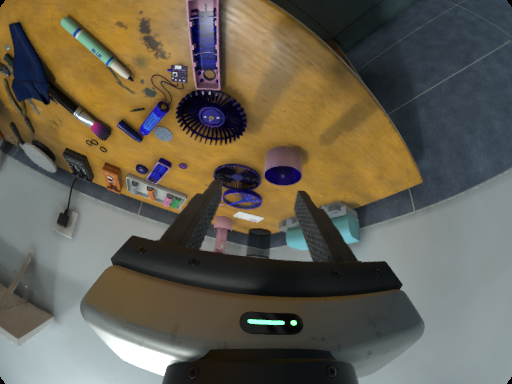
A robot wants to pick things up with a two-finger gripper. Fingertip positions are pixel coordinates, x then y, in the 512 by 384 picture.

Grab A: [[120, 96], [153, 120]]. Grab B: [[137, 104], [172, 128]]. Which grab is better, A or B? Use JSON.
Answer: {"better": "B", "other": "finger_hits_object"}

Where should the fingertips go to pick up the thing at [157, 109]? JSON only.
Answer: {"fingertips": [[143, 108], [166, 123]]}

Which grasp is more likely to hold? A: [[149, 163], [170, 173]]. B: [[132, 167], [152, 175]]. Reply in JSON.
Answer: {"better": "A", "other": "off_balance"}

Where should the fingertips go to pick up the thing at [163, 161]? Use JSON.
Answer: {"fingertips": [[148, 164], [170, 174]]}

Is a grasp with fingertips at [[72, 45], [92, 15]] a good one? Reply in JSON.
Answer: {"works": true}

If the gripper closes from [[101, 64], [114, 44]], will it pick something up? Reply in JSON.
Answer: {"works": true}

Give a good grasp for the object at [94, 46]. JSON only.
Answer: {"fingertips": [[86, 54], [104, 30]]}

